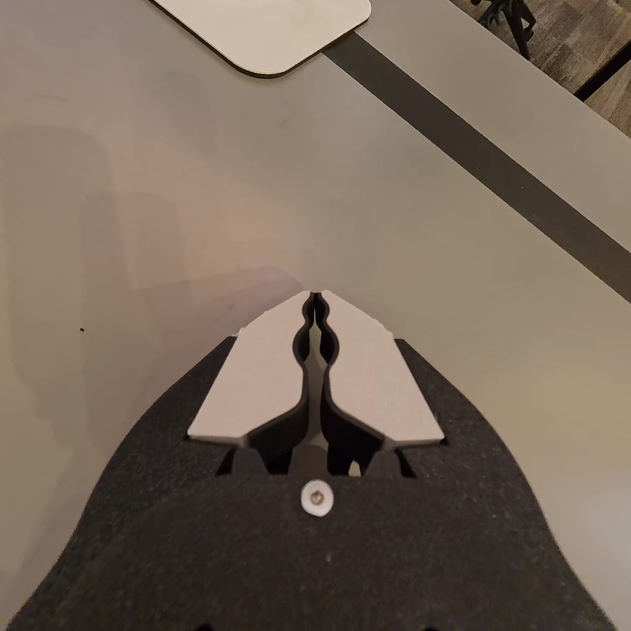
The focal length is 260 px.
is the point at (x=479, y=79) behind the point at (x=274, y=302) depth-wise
yes
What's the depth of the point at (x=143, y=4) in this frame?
20 cm
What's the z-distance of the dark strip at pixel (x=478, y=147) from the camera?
22 cm
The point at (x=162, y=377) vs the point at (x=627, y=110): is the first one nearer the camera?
yes
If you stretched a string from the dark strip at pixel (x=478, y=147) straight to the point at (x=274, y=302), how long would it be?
22 cm
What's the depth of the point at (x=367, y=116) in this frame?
21 cm
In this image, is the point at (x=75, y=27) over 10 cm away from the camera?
yes
